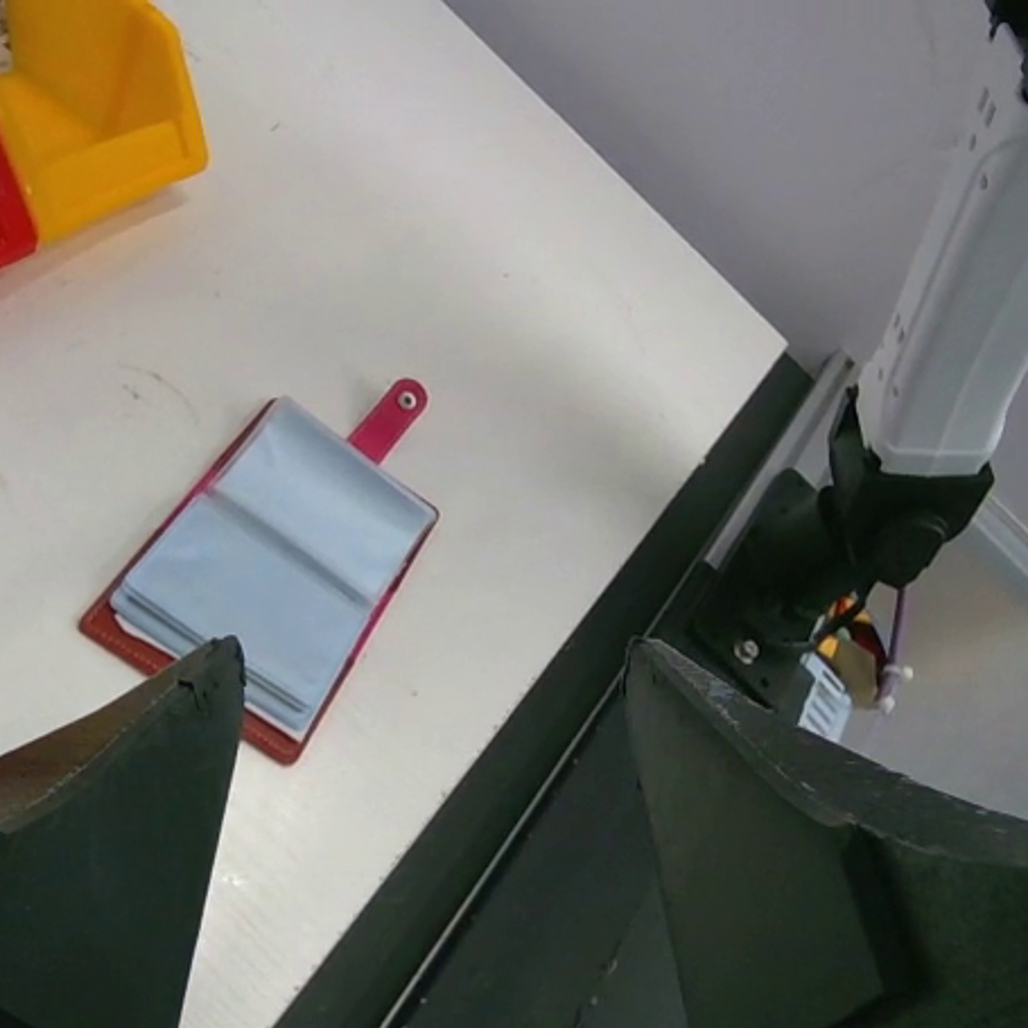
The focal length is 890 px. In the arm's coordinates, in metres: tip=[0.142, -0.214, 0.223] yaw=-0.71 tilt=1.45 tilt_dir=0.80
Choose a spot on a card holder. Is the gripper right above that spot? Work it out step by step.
Card holder: at (288, 552)
Where the gripper would land: (152, 887)
Offset right in the image ≈ 0.035 m
Offset up in the image ≈ 0.147 m
Image right, in the arm's axes = (cos(yaw), sin(yaw)) = (cos(-0.71), sin(-0.71)) = (0.758, -0.652)
Image up, in the arm's axes = (-sin(yaw), cos(yaw)) = (0.652, 0.758)
Move = offset right · image right + offset up · image up = 0.035 · (0.758, -0.652) + 0.147 · (0.652, 0.758) = (0.122, 0.089) m
Target = tip + move = (0.142, -0.214) + (0.122, 0.089) = (0.264, -0.125) m
Length of the move = √(0.122² + 0.089²) = 0.151 m
Lined up (within 0.02 m)? 0.151 ≥ 0.02, so no
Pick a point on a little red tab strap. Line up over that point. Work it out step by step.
Little red tab strap: at (382, 428)
Where the gripper would land: (152, 887)
Offset right in the image ≈ 0.077 m
Offset up in the image ≈ 0.235 m
Image right, in the arm's axes = (cos(yaw), sin(yaw)) = (cos(-0.71), sin(-0.71)) = (0.758, -0.652)
Image up, in the arm's axes = (-sin(yaw), cos(yaw)) = (0.652, 0.758)
Move = offset right · image right + offset up · image up = 0.077 · (0.758, -0.652) + 0.235 · (0.652, 0.758) = (0.212, 0.128) m
Target = tip + move = (0.142, -0.214) + (0.212, 0.128) = (0.354, -0.086) m
Length of the move = √(0.212² + 0.128²) = 0.248 m
Already lined up (within 0.02 m)? 0.248 ≥ 0.02, so no
